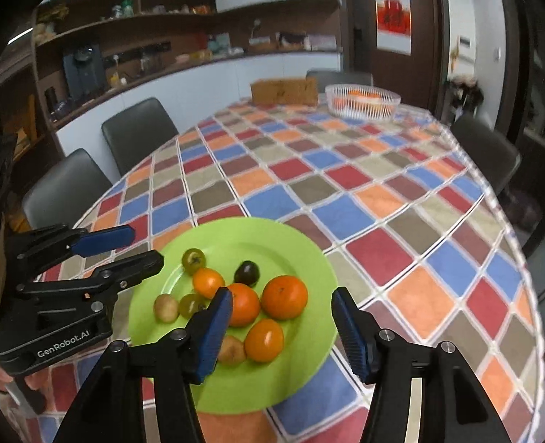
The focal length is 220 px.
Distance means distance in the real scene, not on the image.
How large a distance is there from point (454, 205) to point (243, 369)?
1.279 ft

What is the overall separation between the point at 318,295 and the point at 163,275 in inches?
6.76

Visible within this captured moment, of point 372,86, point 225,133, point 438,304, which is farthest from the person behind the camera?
point 372,86

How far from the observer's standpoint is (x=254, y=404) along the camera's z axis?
124 millimetres

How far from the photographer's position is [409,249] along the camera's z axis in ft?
0.775

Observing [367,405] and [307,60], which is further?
[307,60]

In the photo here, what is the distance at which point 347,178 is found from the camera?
356 millimetres

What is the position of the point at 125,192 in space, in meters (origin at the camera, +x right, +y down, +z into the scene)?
(-0.332, -0.069, 0.422)

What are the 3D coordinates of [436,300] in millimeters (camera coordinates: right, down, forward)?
(176, 84, 181)

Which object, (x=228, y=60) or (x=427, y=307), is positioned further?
(x=228, y=60)

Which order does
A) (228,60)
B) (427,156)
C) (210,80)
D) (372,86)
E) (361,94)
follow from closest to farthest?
(427,156) < (361,94) < (372,86) < (210,80) < (228,60)

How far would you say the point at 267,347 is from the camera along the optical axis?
0.152 m

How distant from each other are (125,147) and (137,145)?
2.68 inches

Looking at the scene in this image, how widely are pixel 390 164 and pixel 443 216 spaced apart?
0.159m

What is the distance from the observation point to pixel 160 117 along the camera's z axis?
94.7cm

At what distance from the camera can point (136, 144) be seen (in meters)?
0.858

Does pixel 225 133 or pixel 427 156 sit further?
pixel 225 133

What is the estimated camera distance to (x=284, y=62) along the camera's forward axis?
1469 millimetres

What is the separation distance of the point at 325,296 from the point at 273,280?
5.0cm

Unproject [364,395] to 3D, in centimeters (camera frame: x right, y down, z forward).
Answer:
(7.5, 14.4, 13.1)

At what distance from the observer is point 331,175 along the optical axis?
0.367 m

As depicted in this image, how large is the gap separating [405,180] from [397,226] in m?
0.131

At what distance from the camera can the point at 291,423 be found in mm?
122
